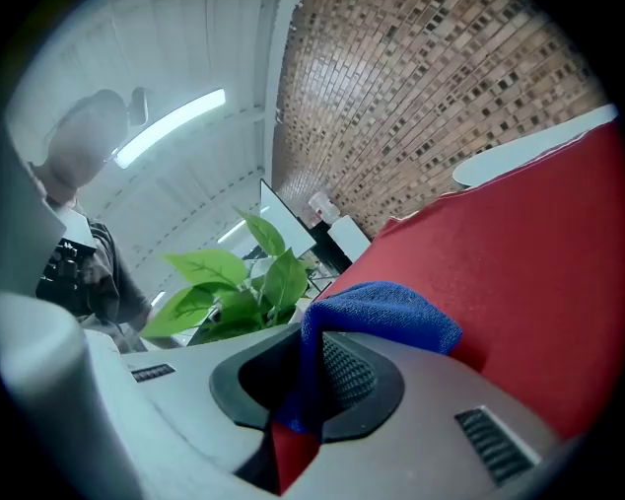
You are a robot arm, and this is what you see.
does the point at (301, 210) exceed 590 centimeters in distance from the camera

no

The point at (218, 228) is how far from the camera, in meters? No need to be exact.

Somewhere near 4.55 meters.

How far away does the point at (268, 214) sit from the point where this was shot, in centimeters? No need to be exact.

Close to 232 centimeters.

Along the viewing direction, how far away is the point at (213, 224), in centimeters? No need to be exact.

About 415 centimeters from the camera.

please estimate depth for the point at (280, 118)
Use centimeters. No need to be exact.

About 186 centimeters.

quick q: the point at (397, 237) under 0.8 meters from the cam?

yes

